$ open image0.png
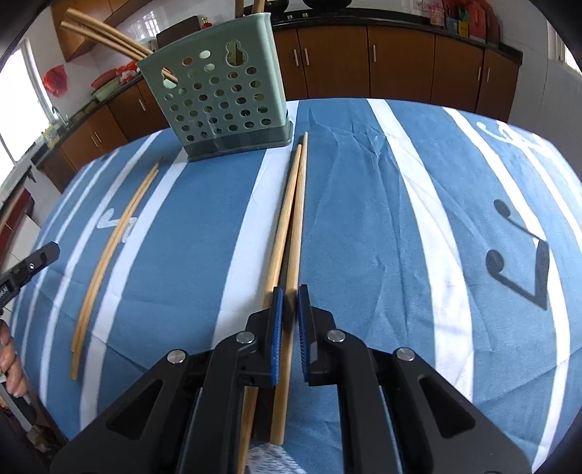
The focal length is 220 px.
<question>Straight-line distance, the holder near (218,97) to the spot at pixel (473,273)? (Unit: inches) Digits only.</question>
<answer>10.5</answer>
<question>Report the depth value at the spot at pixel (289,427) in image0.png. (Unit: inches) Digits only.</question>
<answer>3.5</answer>
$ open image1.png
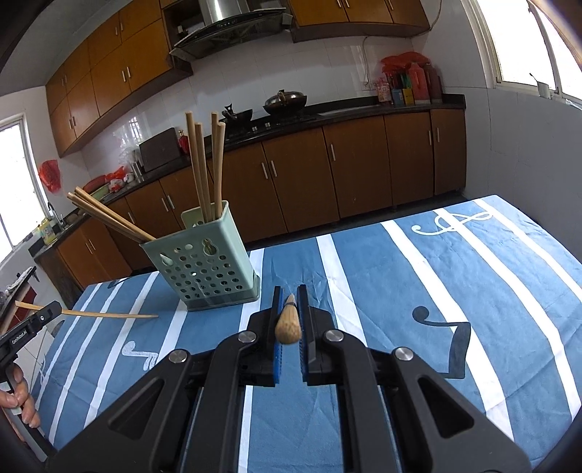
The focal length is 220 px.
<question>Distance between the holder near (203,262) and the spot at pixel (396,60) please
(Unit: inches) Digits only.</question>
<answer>82.3</answer>
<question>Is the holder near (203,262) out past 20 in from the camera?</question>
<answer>no</answer>
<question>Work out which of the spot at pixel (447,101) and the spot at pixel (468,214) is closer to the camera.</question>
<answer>spot at pixel (468,214)</answer>
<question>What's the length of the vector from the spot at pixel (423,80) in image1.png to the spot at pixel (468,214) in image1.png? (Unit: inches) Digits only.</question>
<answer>61.3</answer>
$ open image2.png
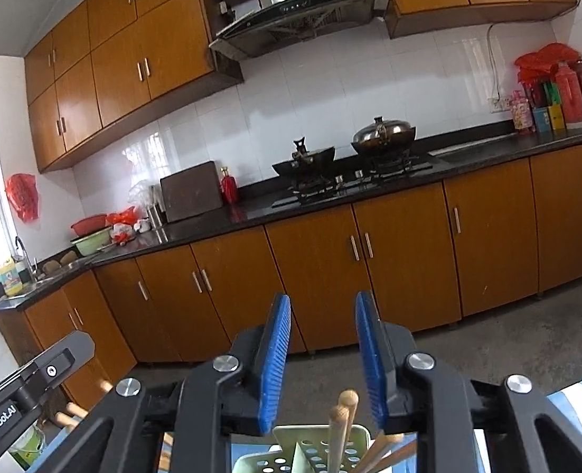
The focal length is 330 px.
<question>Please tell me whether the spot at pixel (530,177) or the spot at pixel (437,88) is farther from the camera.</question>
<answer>spot at pixel (437,88)</answer>
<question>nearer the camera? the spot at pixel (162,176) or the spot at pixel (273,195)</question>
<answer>spot at pixel (273,195)</answer>
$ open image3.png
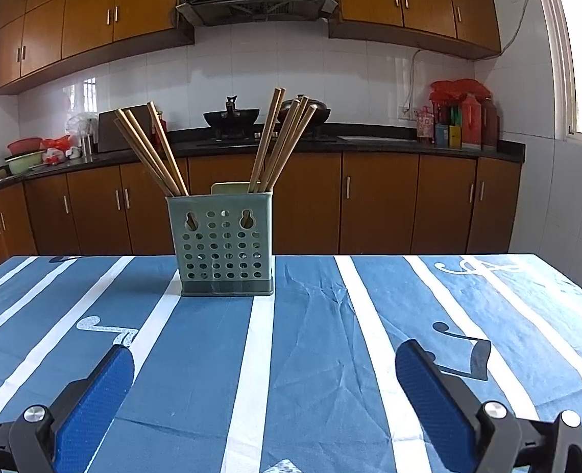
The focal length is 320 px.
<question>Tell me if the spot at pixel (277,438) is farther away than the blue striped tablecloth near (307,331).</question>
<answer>no</answer>
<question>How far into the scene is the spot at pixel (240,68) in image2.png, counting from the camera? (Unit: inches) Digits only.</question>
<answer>70.1</answer>
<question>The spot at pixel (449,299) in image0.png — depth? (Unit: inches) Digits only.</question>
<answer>4.4</answer>
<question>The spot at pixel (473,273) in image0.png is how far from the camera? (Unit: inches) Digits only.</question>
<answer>4.6</answer>
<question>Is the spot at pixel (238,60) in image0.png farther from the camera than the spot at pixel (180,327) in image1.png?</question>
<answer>no</answer>
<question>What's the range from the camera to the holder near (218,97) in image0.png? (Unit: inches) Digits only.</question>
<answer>7.2</answer>
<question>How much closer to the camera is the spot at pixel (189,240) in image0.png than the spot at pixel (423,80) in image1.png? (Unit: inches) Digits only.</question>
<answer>40.1</answer>
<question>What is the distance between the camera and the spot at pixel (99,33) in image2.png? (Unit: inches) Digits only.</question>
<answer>59.2</answer>
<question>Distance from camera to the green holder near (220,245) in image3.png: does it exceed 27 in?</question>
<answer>no</answer>
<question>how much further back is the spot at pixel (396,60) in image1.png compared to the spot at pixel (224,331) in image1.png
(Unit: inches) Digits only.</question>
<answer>39.8</answer>
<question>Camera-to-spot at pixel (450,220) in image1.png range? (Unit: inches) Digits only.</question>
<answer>14.7</answer>
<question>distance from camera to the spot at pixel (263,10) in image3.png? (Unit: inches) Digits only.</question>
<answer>61.7</answer>
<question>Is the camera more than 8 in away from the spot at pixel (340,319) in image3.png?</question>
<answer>yes</answer>
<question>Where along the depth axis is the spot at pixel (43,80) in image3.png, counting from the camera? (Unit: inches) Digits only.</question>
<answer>65.1</answer>
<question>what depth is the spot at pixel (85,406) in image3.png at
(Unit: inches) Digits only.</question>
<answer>2.6</answer>
